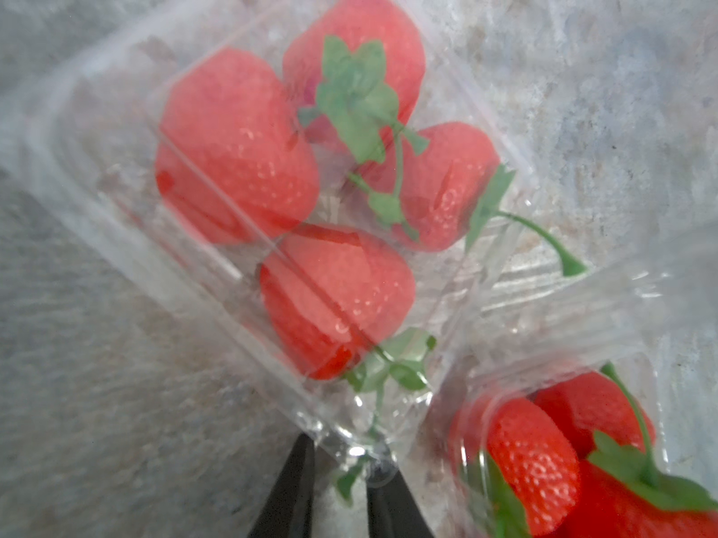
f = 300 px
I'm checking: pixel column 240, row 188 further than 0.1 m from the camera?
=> nope
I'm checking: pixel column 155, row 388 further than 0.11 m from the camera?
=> nope
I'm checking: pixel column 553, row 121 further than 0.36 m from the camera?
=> nope
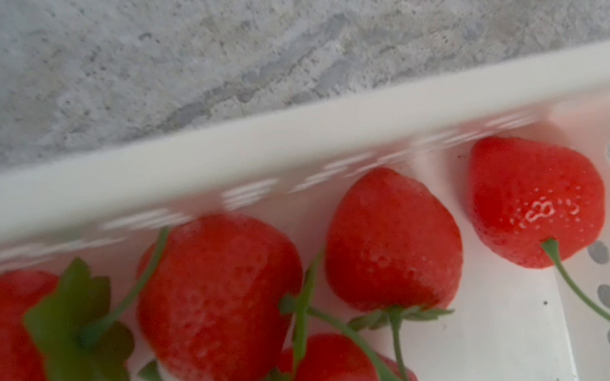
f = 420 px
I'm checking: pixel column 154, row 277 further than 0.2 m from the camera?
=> nope
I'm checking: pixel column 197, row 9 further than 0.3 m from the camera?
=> nope
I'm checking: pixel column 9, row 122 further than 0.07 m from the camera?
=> yep
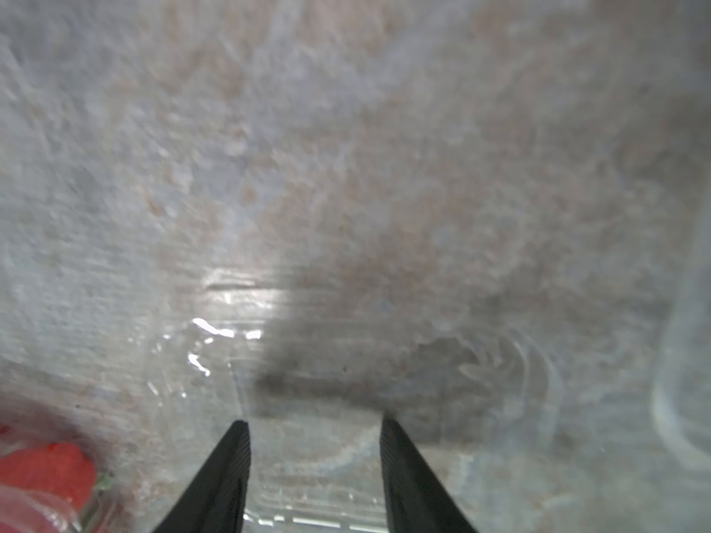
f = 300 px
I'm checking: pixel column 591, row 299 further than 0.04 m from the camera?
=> yep
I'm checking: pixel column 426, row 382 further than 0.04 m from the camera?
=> yep
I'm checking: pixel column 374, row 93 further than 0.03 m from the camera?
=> yep
